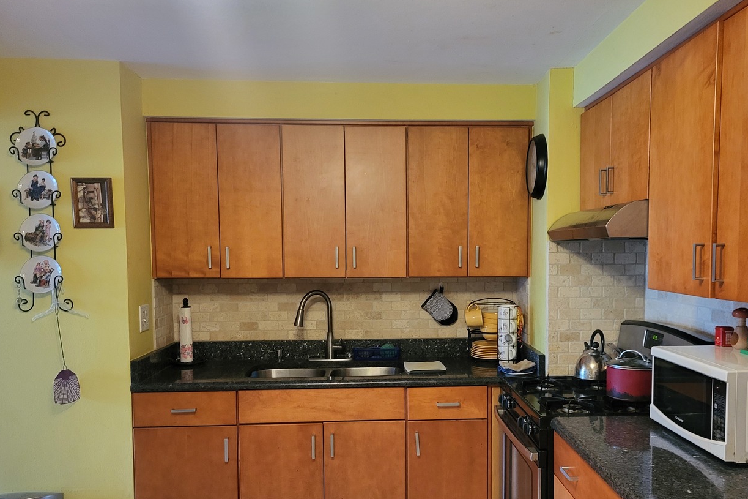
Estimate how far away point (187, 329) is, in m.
3.33
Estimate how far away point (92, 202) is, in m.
2.85
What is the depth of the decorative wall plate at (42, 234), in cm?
282.8
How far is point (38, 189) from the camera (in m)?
2.81
